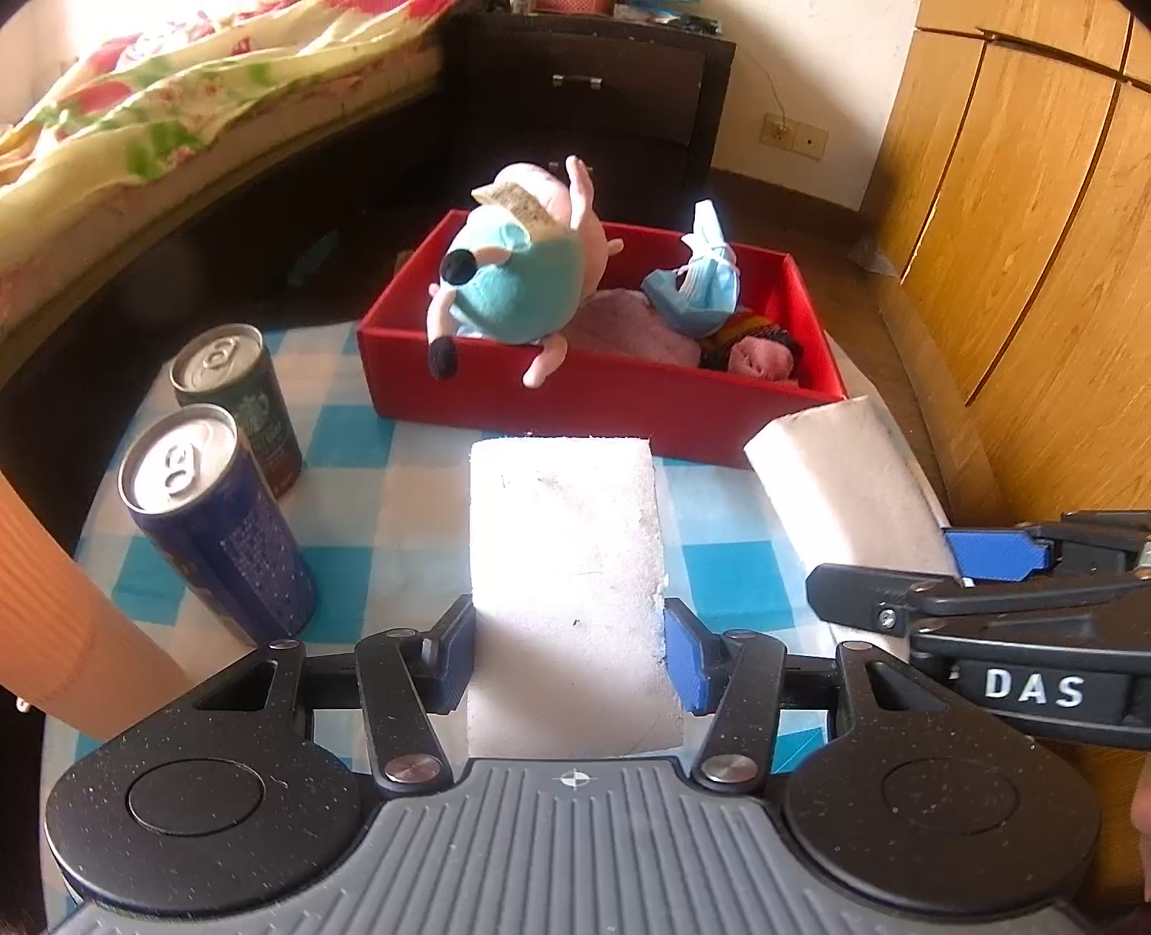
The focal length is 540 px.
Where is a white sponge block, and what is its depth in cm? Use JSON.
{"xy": [567, 575], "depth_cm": 14.5}
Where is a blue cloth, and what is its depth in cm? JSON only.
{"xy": [694, 287], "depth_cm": 36.2}
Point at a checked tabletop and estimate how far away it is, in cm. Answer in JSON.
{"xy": [403, 490], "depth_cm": 29.9}
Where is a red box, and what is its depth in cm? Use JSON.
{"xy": [575, 402], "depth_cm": 30.4}
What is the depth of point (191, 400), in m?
0.209
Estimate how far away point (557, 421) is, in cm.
31.8
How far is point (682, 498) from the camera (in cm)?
31.3
